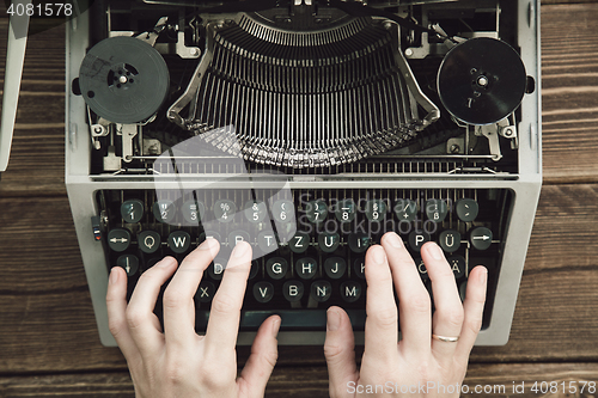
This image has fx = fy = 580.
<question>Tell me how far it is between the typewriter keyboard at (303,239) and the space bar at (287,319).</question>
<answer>6.1cm.</answer>
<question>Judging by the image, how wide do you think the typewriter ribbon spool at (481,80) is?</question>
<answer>5.2cm.</answer>
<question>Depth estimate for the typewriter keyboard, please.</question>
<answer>36.7cm.</answer>
